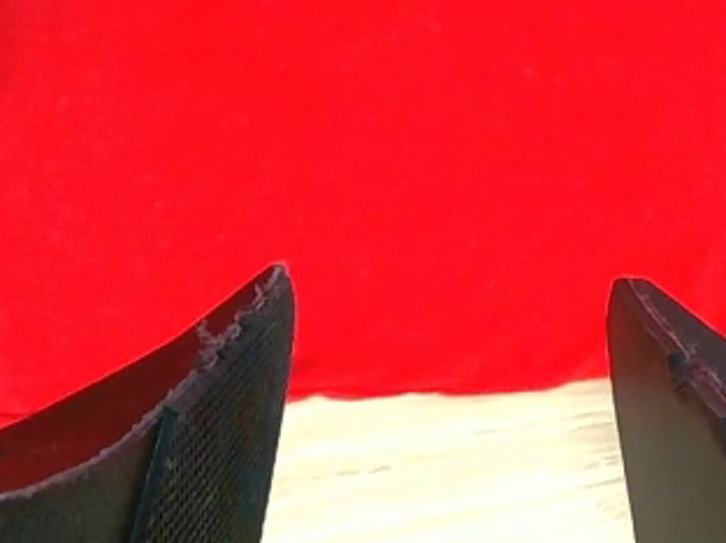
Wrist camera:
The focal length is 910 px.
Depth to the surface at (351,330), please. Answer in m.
about 0.307 m
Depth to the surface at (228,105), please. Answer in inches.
about 10.3 in
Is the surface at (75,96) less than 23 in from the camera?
yep
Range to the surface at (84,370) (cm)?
about 27.5 cm
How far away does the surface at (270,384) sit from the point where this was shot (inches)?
about 5.3 in
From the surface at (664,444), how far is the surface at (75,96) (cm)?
about 18.9 cm
